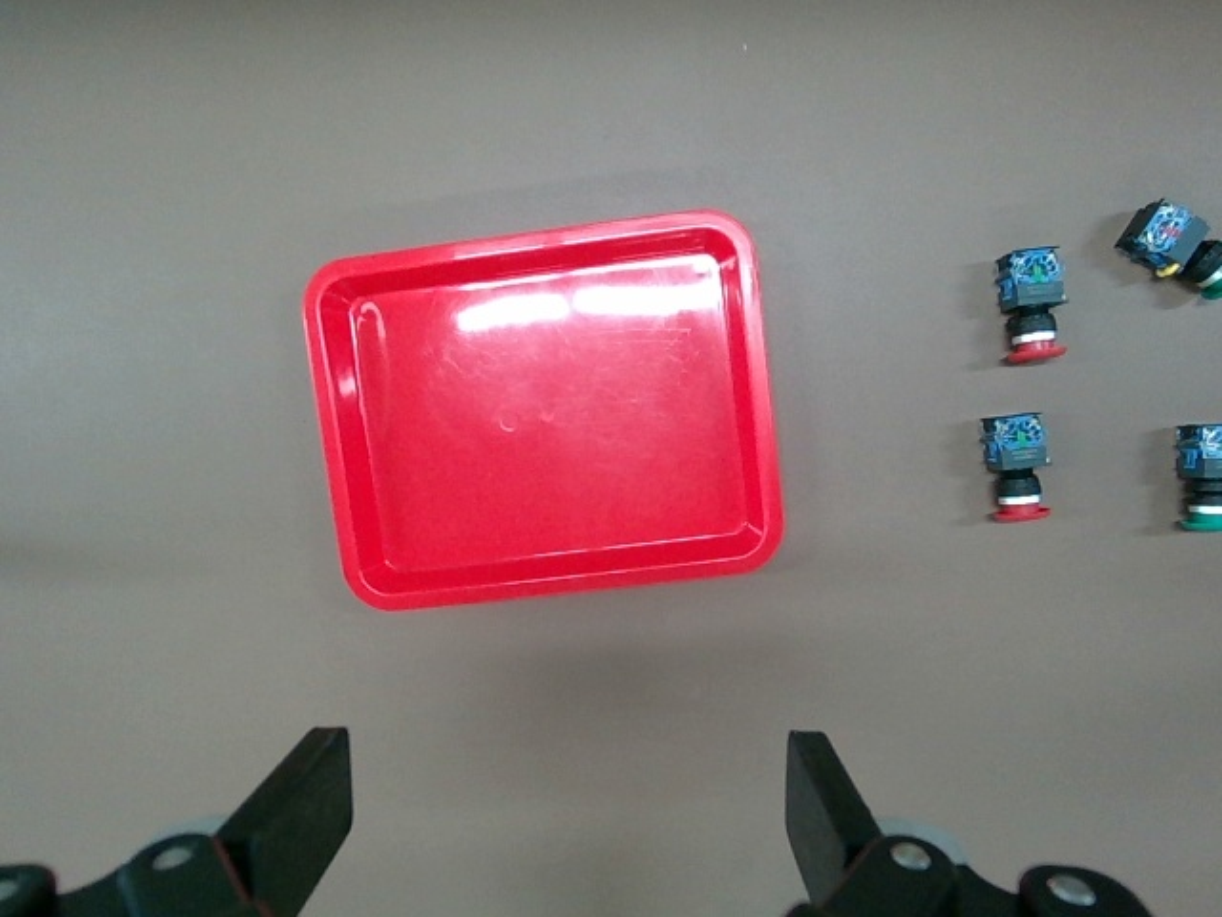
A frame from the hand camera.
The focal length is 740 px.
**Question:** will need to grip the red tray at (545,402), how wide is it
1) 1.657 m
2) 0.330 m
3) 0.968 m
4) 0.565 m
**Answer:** 2

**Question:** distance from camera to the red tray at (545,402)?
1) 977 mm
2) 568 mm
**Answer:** 2

